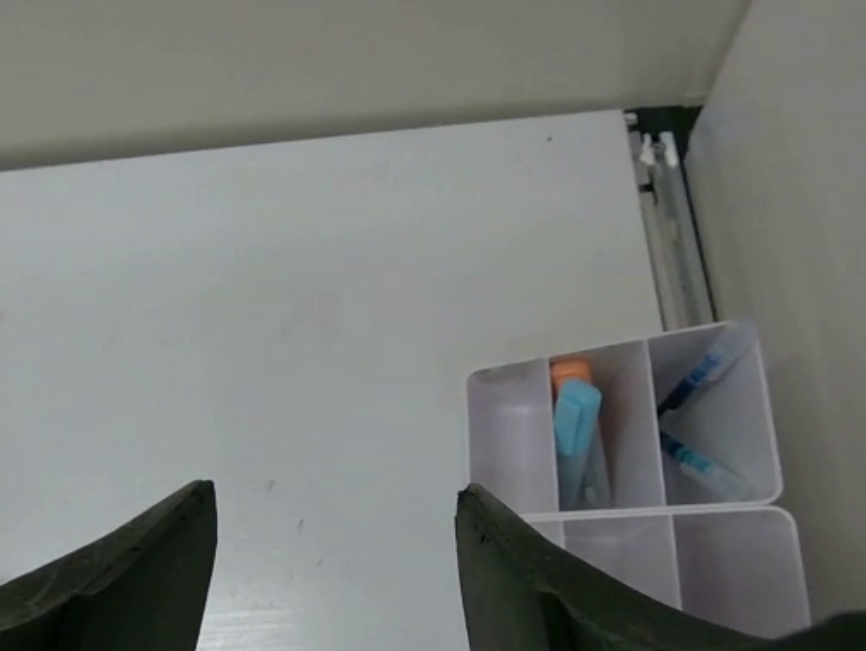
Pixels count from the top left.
Query: Teleop check — nudging the hand 9 centimetres forward, would it still be short of the organiser tray at pixel column 734, row 579?
Result: no
Query: How far left or right should I steer the arm to line up with the organiser tray at pixel column 734, row 579? In cm, please. Round it. Don't use digits.
Result: nineteen centimetres to the right
